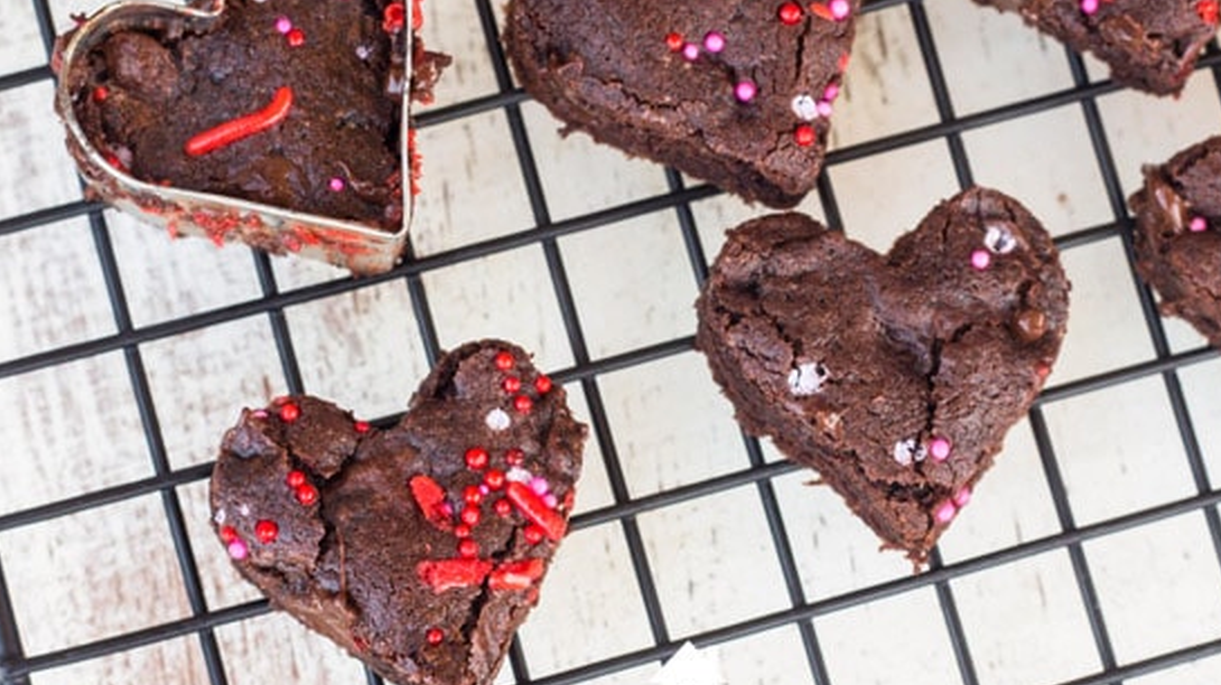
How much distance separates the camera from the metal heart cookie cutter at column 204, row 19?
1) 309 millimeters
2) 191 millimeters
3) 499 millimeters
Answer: 1) 309 millimeters
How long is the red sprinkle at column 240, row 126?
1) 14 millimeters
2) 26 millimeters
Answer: 1) 14 millimeters
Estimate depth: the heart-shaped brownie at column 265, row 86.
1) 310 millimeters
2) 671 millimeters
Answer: 1) 310 millimeters
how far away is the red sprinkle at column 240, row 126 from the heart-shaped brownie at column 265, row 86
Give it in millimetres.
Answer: 6 millimeters
